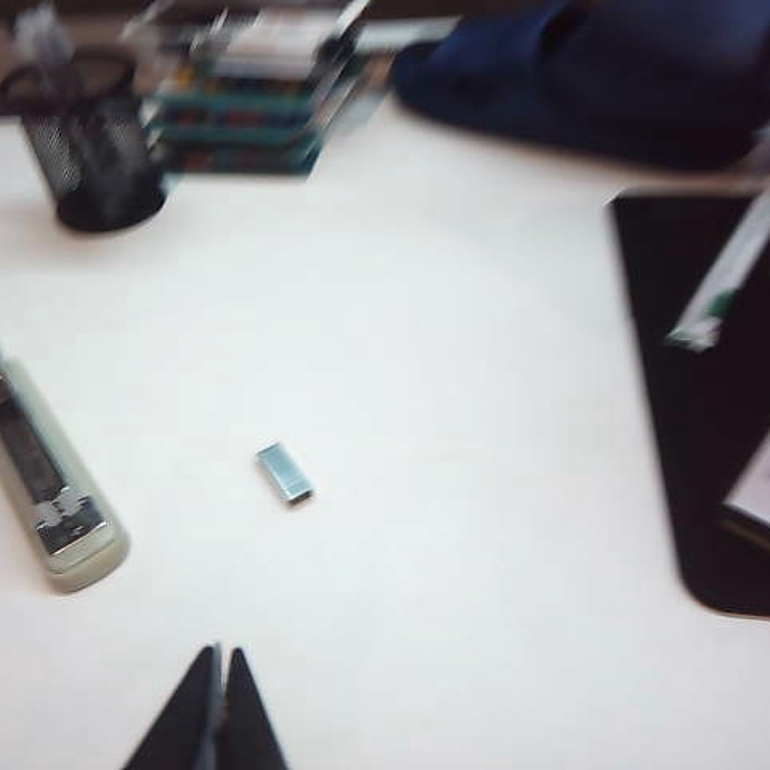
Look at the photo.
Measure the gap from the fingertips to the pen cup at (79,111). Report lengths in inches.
Approximately 17.1 inches.
